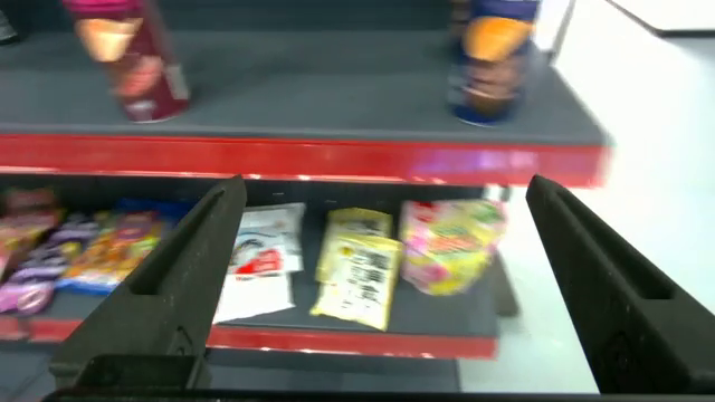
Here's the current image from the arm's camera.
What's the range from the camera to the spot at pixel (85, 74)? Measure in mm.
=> Approx. 497 mm.
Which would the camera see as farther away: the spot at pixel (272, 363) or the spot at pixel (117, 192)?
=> The spot at pixel (272, 363).
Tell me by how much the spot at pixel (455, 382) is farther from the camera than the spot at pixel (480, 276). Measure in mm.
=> Approx. 239 mm.
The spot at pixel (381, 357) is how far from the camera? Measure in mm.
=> Approx. 1035 mm.
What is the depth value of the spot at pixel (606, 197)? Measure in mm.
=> Approx. 1750 mm.
